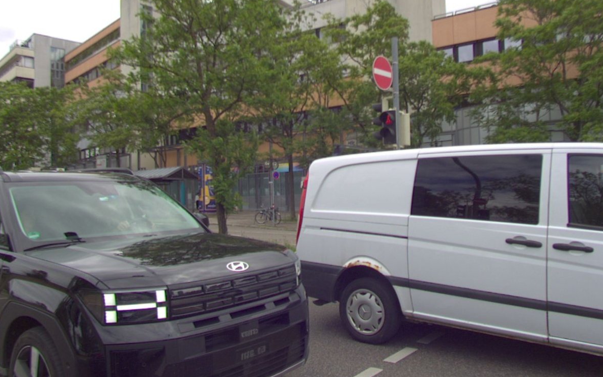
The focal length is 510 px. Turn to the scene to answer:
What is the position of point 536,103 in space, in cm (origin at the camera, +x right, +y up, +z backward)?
(1529, 537, -3337)

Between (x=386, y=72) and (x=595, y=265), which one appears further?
(x=386, y=72)

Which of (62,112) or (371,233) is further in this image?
(62,112)

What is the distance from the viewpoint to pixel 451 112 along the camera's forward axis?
24.4m

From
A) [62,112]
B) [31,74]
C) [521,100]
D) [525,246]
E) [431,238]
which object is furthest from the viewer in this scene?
[31,74]

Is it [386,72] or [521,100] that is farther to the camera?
[521,100]

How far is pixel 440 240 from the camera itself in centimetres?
451

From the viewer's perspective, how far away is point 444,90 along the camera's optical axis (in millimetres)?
24616

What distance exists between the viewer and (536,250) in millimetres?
4022

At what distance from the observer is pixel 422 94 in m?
26.5

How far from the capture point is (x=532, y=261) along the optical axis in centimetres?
403

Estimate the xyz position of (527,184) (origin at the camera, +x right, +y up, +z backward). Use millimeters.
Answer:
(2321, 40, -5260)

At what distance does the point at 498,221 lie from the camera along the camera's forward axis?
4280 millimetres

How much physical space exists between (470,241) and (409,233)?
1.78 feet

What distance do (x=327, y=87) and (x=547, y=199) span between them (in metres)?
26.4

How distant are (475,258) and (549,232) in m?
0.60

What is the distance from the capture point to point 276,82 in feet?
38.4

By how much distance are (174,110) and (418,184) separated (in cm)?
912

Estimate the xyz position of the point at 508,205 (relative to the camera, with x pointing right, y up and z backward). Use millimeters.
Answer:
(2083, -168, -5157)

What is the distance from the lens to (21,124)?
47.5 metres

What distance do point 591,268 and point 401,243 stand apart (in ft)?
5.04

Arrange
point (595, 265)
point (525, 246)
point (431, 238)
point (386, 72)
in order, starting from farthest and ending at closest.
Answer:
point (386, 72)
point (431, 238)
point (525, 246)
point (595, 265)

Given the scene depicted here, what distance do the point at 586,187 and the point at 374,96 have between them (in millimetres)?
23281
